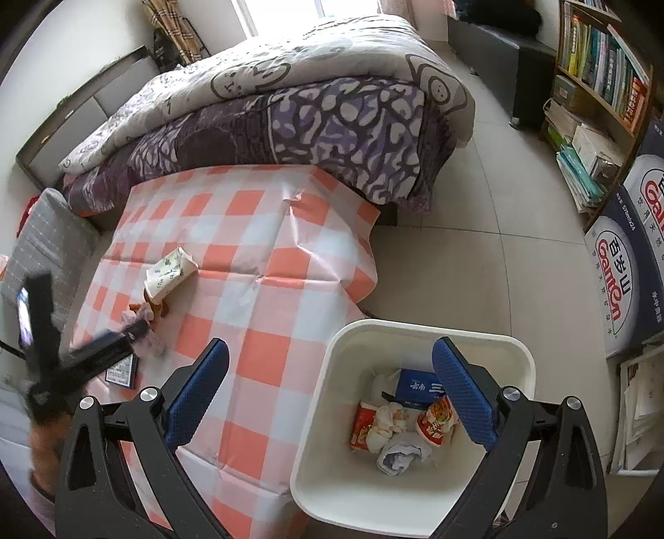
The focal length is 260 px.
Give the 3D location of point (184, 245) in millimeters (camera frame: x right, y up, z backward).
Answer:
(-248, 43, -377)

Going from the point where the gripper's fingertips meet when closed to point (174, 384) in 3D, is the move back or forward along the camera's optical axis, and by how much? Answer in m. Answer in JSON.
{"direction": "back", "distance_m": 0.053}

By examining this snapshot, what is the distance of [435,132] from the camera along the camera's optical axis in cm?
39.2

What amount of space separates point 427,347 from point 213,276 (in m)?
0.291

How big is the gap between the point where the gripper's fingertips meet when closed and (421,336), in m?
0.150

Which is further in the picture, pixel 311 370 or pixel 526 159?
pixel 526 159

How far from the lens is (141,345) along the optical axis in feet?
0.981

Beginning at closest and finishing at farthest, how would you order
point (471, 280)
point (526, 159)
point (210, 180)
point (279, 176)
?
point (279, 176) → point (210, 180) → point (471, 280) → point (526, 159)

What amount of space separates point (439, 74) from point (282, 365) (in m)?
0.547

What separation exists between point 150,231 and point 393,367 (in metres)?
0.553

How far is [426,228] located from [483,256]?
0.163 metres

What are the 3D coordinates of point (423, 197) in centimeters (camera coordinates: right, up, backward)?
(16.4, 13.2, -42.8)

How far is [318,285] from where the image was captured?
29.5cm

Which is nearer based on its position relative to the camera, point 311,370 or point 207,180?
point 311,370

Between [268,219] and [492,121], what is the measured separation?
1.055 m

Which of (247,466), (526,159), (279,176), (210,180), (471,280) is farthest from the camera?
(526,159)

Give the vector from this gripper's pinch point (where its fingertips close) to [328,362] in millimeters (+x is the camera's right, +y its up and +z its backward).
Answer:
(-5, -56, -119)

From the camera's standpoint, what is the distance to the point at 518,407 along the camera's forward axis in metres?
0.057

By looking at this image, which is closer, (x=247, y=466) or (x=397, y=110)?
(x=247, y=466)

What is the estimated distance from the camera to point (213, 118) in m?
0.441

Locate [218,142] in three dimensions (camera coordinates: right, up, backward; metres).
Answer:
(-0.239, 0.271, -0.453)

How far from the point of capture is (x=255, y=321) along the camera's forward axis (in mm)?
289

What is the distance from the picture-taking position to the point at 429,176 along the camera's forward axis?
43.0 cm

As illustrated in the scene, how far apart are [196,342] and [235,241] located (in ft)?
0.506

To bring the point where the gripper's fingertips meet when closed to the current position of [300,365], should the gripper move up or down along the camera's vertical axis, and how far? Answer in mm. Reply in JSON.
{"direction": "down", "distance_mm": 62}

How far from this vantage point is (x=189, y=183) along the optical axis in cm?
47.5

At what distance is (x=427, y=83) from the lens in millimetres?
346
